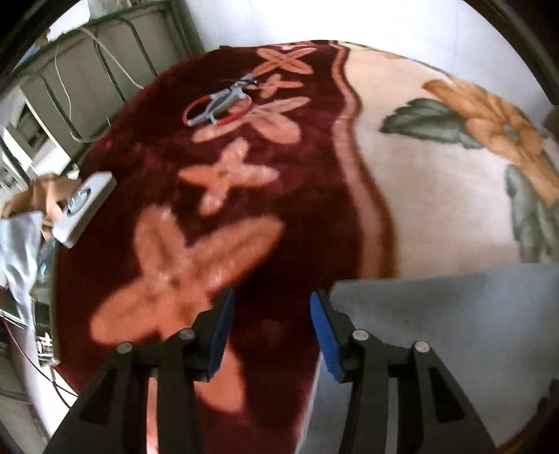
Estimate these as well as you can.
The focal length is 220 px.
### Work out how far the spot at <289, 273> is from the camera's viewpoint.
It's about 5.4 inches away.

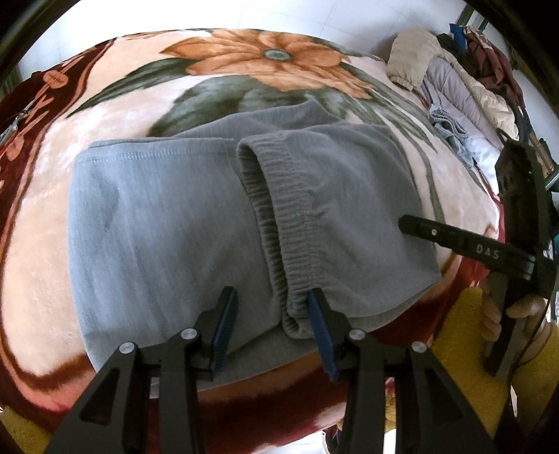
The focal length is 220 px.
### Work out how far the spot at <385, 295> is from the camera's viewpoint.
It's about 5.6 inches away.

